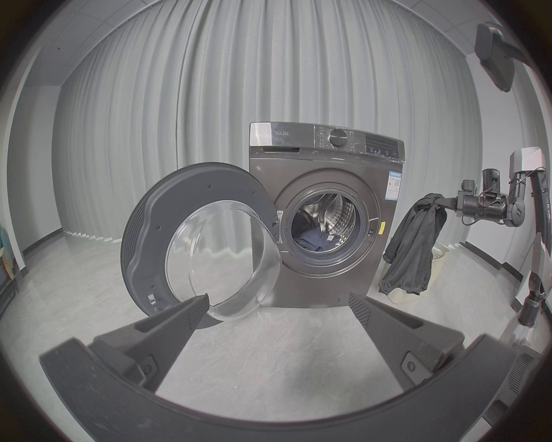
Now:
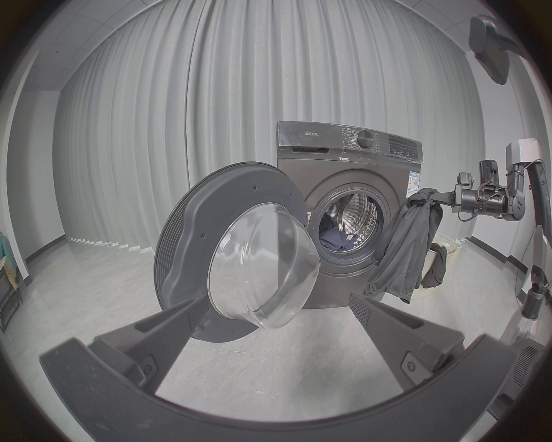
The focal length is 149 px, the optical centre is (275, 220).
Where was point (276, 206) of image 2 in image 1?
[233, 204]
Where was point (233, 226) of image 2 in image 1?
[188, 221]
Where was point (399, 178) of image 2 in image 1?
[377, 178]
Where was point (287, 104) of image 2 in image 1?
[274, 104]
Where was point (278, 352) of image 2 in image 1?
[250, 348]
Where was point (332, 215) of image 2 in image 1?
[313, 215]
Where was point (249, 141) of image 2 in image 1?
[236, 140]
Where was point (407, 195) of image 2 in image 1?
[388, 196]
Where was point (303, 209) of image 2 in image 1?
[270, 207]
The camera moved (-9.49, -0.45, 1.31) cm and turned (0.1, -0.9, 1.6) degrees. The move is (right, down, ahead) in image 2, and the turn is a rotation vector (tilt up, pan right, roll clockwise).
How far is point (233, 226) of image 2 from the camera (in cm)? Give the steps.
Same point in image 1: (188, 221)
Lens distortion: too large to triangulate
Depth ≈ 26.1 cm
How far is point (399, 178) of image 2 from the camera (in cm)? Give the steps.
Same point in image 1: (377, 178)
Lens distortion: too large to triangulate
Depth ≈ 46.4 cm
